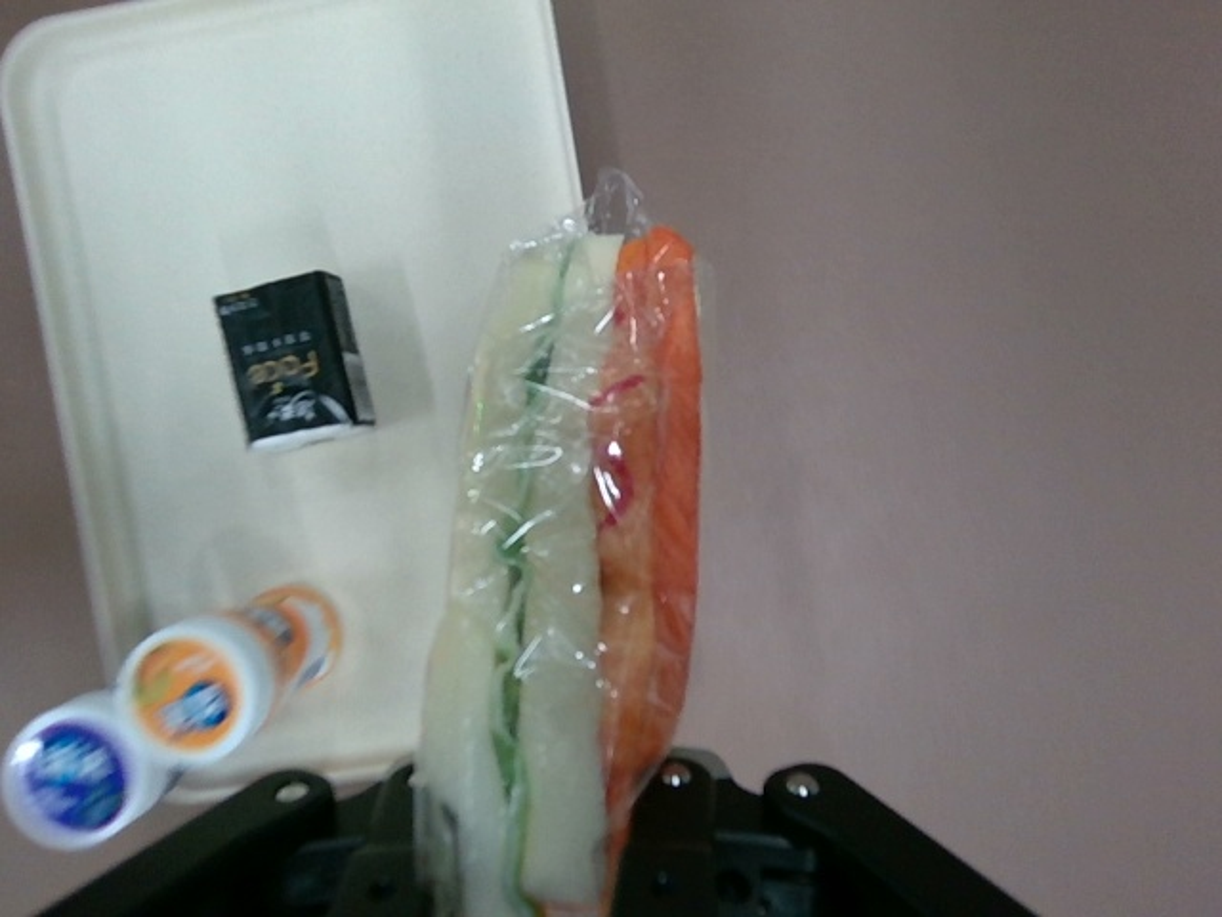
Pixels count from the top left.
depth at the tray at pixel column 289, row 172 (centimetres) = 35
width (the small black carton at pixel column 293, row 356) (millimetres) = 54
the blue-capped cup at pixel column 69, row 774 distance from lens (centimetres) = 28
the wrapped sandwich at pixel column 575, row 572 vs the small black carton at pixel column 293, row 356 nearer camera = wrapped sandwich
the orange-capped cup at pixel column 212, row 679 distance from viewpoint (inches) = 11
